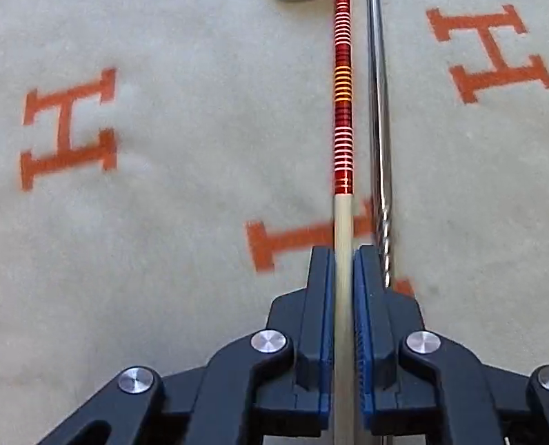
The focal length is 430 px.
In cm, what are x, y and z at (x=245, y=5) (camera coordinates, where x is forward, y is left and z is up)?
(15.6, 1.4, 8.7)

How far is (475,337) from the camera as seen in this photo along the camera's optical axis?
0.407 ft

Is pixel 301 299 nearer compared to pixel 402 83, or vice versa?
pixel 301 299

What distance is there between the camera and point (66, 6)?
0.16 meters

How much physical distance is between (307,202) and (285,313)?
0.172 feet

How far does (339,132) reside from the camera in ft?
0.46

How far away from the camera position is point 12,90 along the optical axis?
0.16 meters

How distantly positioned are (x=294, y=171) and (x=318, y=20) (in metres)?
0.06

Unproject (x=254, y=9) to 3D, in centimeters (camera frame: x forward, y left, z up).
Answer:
(15.5, 1.0, 8.4)

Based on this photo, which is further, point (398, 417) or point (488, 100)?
point (488, 100)

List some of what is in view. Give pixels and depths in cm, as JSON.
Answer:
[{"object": "blanket", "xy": [131, 252], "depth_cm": 13.9}, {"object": "metal chopstick", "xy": [377, 87], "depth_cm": 14.4}]

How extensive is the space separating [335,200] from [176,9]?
104 millimetres

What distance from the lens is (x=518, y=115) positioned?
138 mm

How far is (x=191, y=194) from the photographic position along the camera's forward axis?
141 millimetres

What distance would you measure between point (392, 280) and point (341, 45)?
8.7cm

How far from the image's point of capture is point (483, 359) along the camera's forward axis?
12.2 centimetres

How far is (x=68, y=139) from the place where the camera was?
14.9 centimetres
